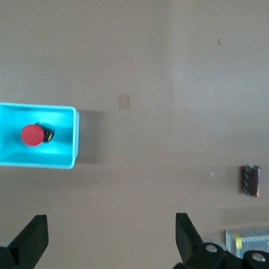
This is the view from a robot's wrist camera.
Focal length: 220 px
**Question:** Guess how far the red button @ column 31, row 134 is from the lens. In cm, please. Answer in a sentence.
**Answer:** The estimated depth of the red button @ column 31, row 134 from the camera is 36 cm.

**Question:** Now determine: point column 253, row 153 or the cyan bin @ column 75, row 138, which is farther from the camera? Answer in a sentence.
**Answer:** Between point column 253, row 153 and the cyan bin @ column 75, row 138, the more distant from the lens is point column 253, row 153.

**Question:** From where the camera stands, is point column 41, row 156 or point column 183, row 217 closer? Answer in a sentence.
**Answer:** Of point column 41, row 156 and point column 183, row 217, nearest the camera position is point column 183, row 217.

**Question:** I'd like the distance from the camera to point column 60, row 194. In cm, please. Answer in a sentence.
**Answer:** From the viewpoint of this photo, point column 60, row 194 is 45 cm away.

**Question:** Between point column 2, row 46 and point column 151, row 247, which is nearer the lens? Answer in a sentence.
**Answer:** Out of point column 151, row 247 and point column 2, row 46, closest to the camera is point column 2, row 46.

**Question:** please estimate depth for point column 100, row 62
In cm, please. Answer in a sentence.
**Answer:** Point column 100, row 62 lies at roughly 43 cm from the camera.

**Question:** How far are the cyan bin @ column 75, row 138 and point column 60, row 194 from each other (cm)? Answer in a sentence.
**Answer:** As the crow flies, the cyan bin @ column 75, row 138 to point column 60, row 194 is 15 cm.

